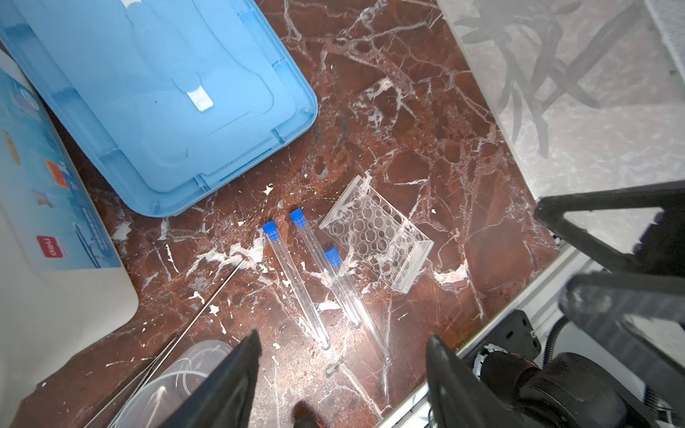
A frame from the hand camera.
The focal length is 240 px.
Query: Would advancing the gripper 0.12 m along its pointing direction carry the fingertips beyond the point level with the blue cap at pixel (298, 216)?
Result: nope
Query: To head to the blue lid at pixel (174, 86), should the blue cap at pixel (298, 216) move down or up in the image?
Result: up
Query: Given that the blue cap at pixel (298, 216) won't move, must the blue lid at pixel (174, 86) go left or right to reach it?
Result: right
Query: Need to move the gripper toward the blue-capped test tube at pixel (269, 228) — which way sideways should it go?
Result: left
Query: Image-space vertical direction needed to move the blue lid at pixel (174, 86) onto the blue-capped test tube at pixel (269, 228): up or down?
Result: down
